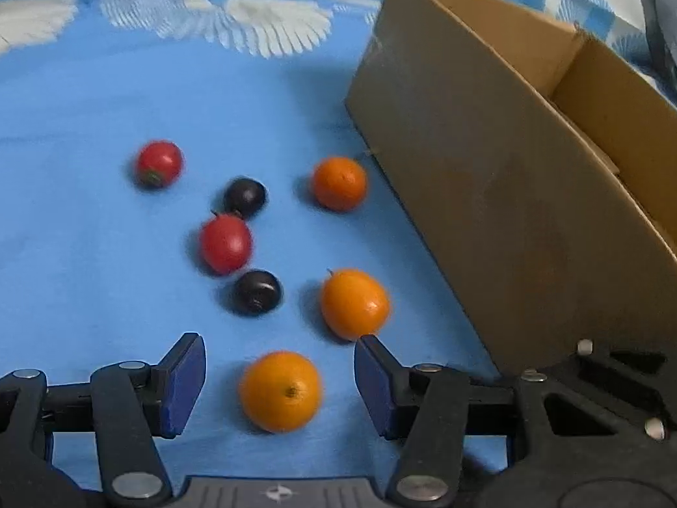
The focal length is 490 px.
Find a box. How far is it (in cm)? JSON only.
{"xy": [544, 197], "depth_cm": 23.8}
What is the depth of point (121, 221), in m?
0.285
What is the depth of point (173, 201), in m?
0.307
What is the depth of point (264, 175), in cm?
34.7
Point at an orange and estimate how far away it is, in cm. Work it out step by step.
Pixel: (281, 390)
Endpoints: (240, 406), (321, 379)
Span in the image = √((321 - 240)² + (406 - 379)²) = 85 px
Real span ≈ 3.9 cm
Depth = focal length × real span / span in the image = 490 × 3.9 / 85 = 22.5 cm
